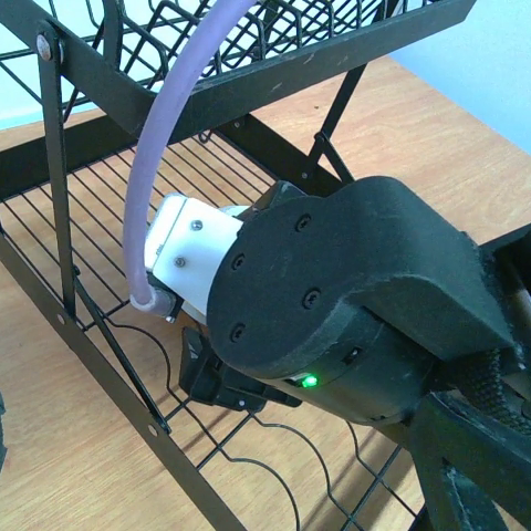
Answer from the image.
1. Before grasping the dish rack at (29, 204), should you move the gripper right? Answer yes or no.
No
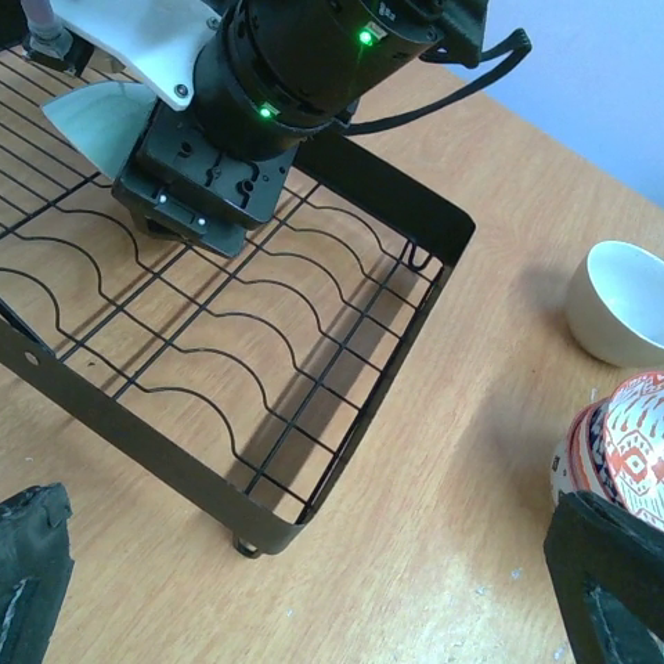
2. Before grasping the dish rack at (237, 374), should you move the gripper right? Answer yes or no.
No
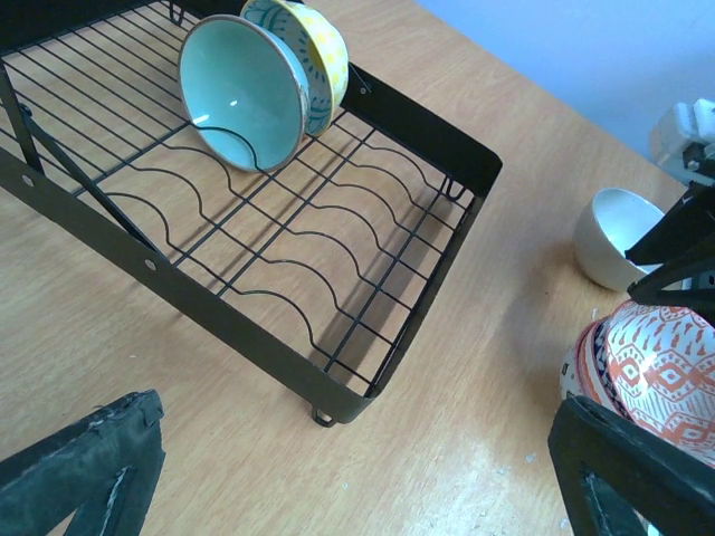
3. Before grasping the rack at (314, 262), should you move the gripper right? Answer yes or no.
No
